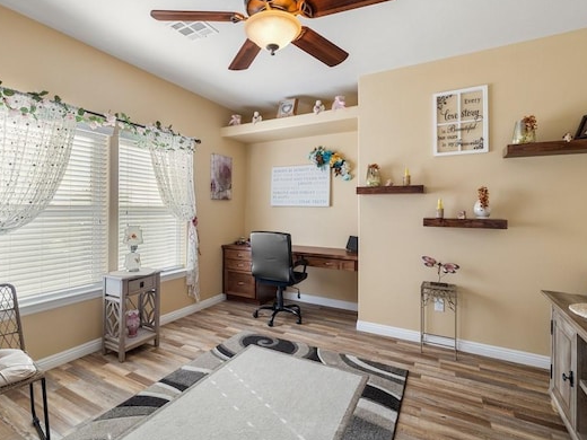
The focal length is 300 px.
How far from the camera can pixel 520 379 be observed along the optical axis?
2.41 meters

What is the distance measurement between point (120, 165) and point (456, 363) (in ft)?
11.4

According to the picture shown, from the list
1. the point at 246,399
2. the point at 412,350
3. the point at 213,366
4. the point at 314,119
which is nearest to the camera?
the point at 246,399

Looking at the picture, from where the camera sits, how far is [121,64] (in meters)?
2.73

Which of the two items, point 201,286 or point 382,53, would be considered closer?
point 382,53

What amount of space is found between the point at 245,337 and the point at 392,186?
2.02 metres

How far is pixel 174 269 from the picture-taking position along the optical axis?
341 centimetres

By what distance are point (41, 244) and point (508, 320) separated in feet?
12.6

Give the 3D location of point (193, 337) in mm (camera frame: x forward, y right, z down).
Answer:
(2908, -986, 1150)

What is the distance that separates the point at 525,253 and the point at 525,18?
1.78 metres

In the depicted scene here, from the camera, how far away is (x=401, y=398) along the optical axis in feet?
6.82

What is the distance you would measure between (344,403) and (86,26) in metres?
3.31

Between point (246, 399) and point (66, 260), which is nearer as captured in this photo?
point (246, 399)

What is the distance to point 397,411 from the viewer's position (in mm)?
1953

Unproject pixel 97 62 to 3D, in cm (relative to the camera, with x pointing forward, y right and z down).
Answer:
(254, -175, -140)

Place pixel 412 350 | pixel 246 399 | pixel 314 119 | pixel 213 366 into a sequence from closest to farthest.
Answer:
pixel 246 399 → pixel 213 366 → pixel 412 350 → pixel 314 119

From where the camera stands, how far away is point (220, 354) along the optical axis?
2.57 meters

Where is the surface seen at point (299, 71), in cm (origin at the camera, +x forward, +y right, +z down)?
(301, 5, -149)

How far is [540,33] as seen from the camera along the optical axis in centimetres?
246

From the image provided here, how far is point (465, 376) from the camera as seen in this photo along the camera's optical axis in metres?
2.42

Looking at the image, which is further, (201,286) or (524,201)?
(201,286)

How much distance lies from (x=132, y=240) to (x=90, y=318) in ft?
2.46

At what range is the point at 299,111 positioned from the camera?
3.99m
